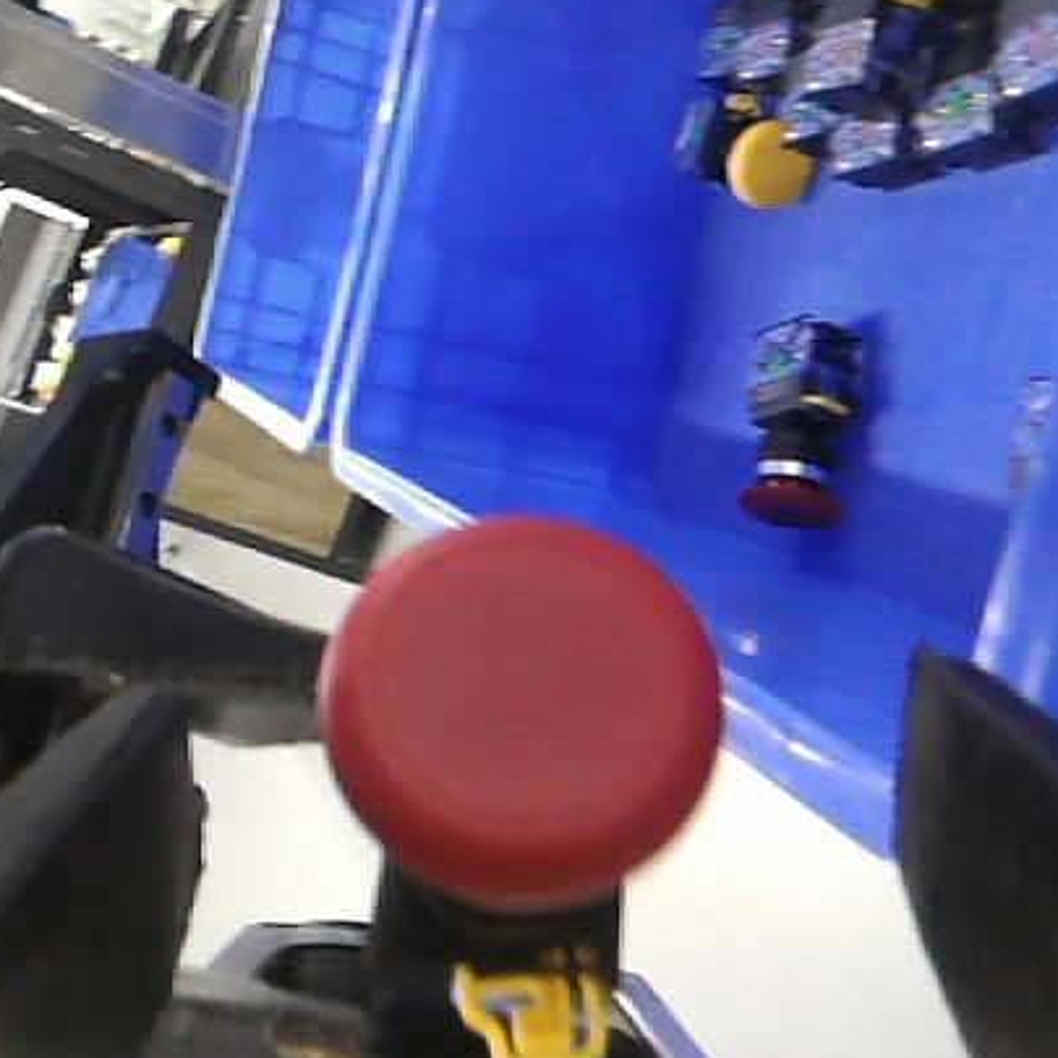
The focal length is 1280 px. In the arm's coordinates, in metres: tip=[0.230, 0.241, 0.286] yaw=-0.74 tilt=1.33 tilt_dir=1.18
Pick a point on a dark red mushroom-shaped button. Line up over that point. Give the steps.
Dark red mushroom-shaped button: pixel (518, 683)
Spot straight below the gripper: (552, 770)
Gap right in the image: about 0.002 m
Gap up in the image: about 0.006 m
Image right, in the arm's axes = (cos(yaw), sin(yaw)) = (cos(-0.74), sin(-0.74)) = (0.738, -0.674)
Image up, in the arm's axes = (-sin(yaw), cos(yaw)) = (0.674, 0.738)
Move = gap right * image right + gap up * image up = 0.002 * (0.738, -0.674) + 0.006 * (0.674, 0.738) = (0.006, 0.003) m
New position = tip + move = (0.230, 0.241) + (0.006, 0.003) = (0.236, 0.244) m
Distance to move = sqrt(0.006^2 + 0.003^2) = 0.007 m
Lined up before moving (within 0.02 m)? 0.007 < 0.02, so yes
